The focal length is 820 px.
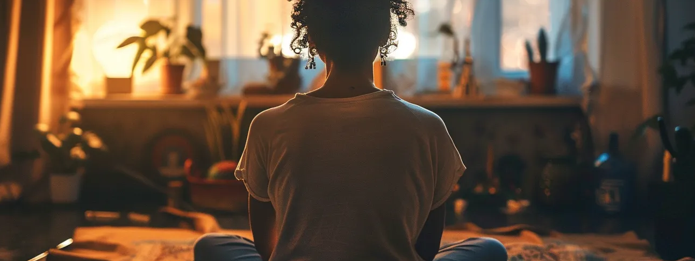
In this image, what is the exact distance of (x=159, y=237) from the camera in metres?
2.77

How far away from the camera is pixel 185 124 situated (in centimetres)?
379

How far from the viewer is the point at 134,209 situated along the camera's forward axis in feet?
11.2

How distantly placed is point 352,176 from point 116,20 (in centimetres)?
290

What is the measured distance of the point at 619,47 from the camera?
3.47 metres

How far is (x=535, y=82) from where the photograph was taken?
3646 mm

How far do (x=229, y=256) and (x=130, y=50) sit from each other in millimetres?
2515

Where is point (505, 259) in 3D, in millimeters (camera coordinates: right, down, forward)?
(286, 234, 1491)

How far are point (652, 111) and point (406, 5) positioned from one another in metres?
2.35

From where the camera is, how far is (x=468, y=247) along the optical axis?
1.46 meters

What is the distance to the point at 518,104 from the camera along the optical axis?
3.61 meters

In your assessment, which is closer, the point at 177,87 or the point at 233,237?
the point at 233,237

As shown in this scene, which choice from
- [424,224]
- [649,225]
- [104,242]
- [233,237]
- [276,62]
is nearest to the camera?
[424,224]

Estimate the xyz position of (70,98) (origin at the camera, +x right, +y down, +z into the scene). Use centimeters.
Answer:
(-126, -15, 368)

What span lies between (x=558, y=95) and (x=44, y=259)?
2290 mm

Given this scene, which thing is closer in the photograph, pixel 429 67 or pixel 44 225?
pixel 44 225

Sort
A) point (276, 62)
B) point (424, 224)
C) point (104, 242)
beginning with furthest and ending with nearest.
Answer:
point (276, 62) > point (104, 242) > point (424, 224)

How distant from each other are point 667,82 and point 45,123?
102 inches

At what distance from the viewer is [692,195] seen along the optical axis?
2.36 metres

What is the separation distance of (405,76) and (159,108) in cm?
115

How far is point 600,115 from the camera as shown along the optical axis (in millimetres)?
3488

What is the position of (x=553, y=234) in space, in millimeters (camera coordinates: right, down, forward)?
(707, 357, 2823)

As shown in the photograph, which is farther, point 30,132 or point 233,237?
point 30,132
